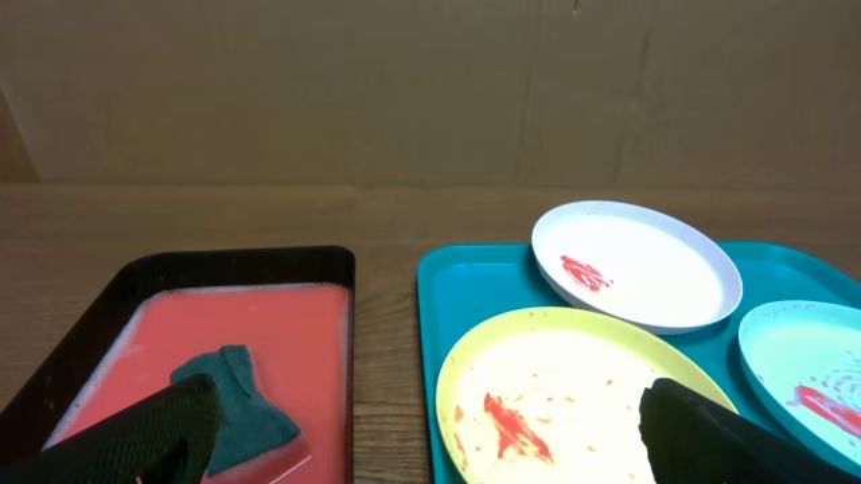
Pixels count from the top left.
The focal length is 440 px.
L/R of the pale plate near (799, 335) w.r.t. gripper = right
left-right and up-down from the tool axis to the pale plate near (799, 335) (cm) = right: 30.2, down: 15.2
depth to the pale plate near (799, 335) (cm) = 35.5
